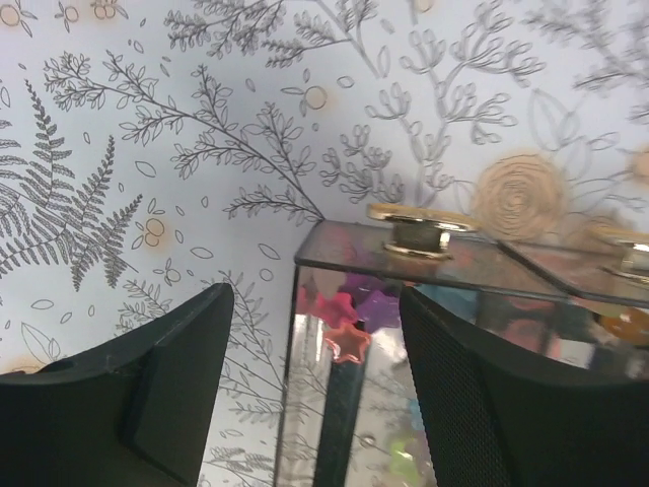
Q1. Depth reading at the spot at pixel (587,338) (centimetres)?
A1. 18.0

Q2. Is the spot at pixel (138,333) farther from the camera than the spot at pixel (250,356), or is it the other way around?
A2. spot at pixel (250,356)

Q3. how far apart the spot at pixel (518,431) and the spot at pixel (250,356)
(in centimetres)
A3. 15.3

Q4. What's the camera's distance to the spot at pixel (518,431) (centimetres)?
A4. 6.1

